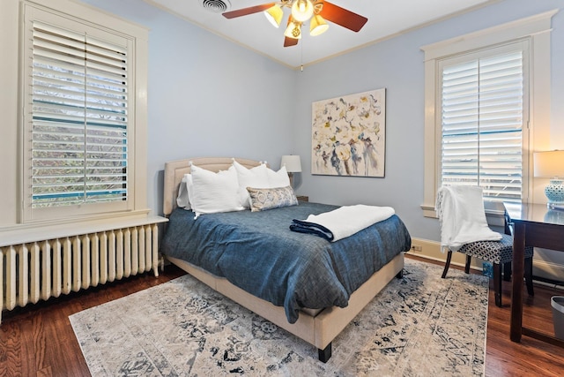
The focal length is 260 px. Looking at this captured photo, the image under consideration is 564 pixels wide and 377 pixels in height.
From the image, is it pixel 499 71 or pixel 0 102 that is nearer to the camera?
pixel 0 102

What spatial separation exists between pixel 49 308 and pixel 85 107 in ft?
5.56

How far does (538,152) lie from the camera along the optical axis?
229 centimetres

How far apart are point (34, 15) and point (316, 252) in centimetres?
286

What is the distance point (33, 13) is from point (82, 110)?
77cm

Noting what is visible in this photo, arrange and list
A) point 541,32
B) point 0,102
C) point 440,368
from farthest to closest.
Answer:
1. point 541,32
2. point 0,102
3. point 440,368

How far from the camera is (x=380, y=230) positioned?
7.03 feet

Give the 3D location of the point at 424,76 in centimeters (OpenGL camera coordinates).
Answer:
(174, 137, -315)

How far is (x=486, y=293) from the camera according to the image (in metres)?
2.28

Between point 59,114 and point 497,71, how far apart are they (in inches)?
166

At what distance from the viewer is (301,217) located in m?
2.44

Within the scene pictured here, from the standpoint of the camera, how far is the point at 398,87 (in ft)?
11.0

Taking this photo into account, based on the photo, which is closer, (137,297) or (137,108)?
(137,297)

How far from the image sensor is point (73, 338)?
66.0 inches

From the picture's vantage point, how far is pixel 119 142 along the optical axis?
8.36 feet

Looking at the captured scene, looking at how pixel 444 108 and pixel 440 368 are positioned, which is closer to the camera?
pixel 440 368

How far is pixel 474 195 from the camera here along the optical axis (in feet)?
8.15

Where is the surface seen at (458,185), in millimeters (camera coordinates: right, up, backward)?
(1737, 26, -2539)

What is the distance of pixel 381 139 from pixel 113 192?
3.24m

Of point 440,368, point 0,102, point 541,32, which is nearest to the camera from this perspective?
point 440,368

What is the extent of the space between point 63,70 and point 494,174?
4243mm

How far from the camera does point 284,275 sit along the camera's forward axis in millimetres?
1545

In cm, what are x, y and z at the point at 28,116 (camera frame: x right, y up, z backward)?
(-200, 56, -204)
